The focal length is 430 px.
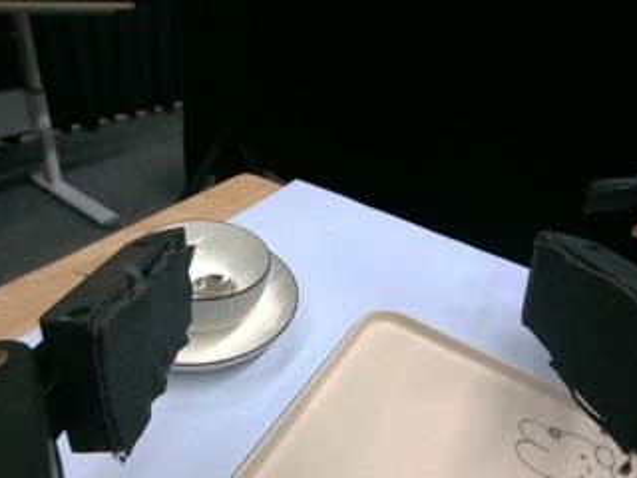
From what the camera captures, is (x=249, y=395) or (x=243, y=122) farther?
(x=243, y=122)

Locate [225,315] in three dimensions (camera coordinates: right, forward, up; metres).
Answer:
(-0.074, 0.345, -0.061)

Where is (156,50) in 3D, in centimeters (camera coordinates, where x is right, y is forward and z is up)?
(-90.1, 238.8, 104.4)

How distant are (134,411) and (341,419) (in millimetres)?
289

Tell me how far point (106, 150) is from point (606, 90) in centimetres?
208.4

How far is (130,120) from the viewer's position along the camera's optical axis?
2.499 meters

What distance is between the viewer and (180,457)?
11.63 inches

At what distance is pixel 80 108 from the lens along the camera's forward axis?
86.73 inches

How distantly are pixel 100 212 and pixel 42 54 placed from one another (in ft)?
3.014

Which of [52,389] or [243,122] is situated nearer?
[52,389]

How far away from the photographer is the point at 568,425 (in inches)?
14.19

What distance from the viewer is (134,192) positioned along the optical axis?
184.6 cm

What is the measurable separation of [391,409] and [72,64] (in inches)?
92.17

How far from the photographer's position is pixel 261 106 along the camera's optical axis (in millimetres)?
1494

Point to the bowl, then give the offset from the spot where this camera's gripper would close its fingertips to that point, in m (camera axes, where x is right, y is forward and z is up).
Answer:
[219, 273], offset (-0.104, 0.301, -0.026)

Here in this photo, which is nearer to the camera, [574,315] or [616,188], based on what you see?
[574,315]

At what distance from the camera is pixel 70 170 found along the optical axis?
1.931m

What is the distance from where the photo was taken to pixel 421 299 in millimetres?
480
